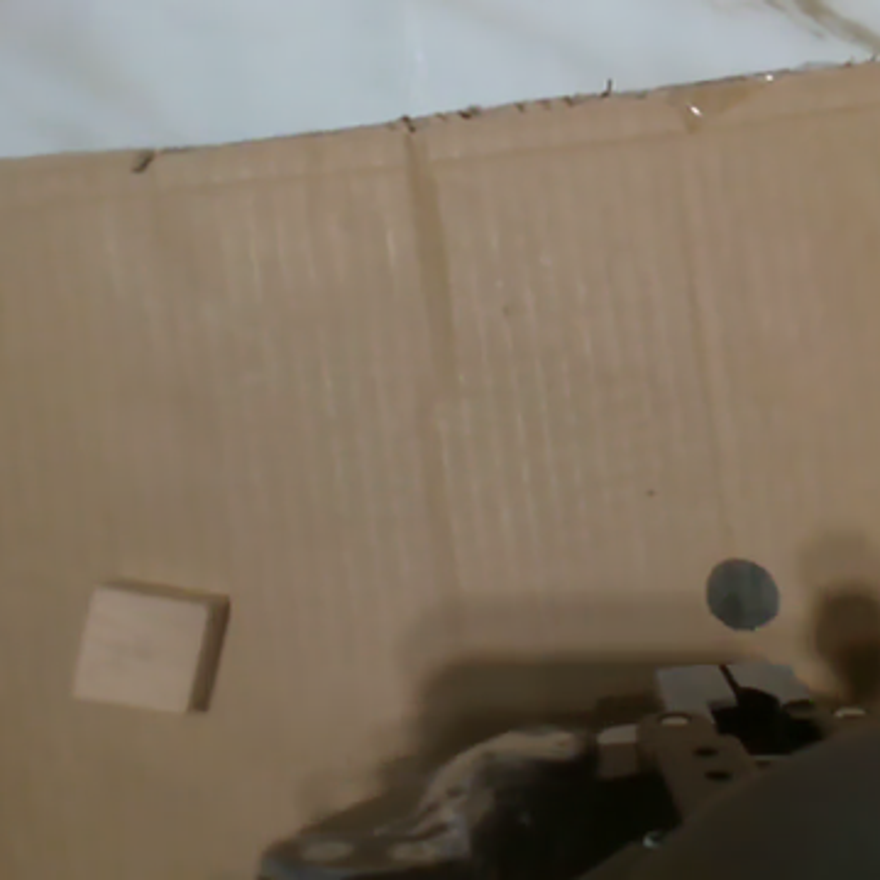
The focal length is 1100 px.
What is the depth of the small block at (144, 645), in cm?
31.3
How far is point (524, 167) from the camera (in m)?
0.337
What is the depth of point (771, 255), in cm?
34.0
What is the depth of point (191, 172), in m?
0.328
